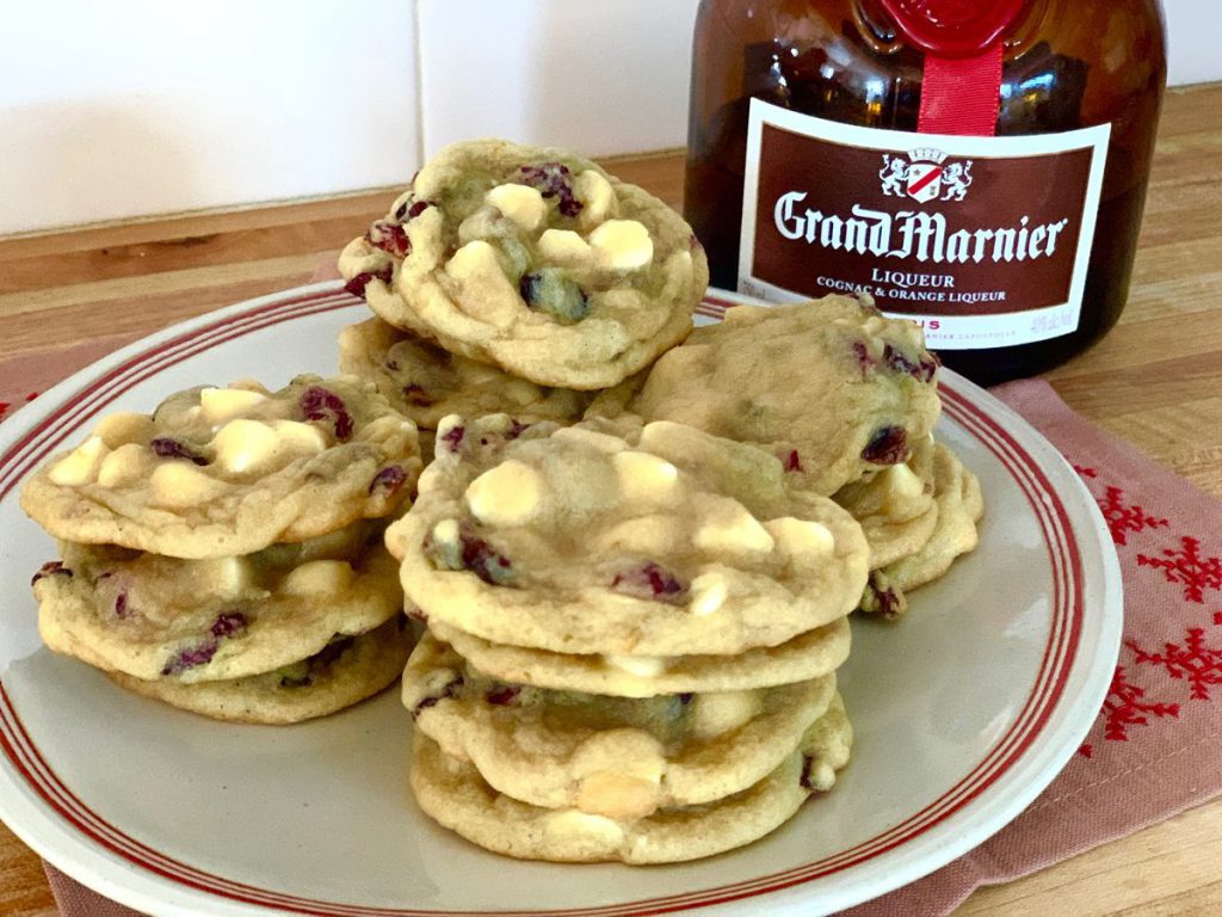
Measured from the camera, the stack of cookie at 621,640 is 13.0 in away.
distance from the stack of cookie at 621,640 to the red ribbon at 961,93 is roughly 7.5 in
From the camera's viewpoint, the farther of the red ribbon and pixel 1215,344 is pixel 1215,344.
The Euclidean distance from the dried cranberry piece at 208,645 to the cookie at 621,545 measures 3.1 in.
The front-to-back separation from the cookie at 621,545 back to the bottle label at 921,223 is 5.5 in.
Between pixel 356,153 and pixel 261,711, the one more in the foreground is pixel 261,711.
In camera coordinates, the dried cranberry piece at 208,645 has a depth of 14.7 in.
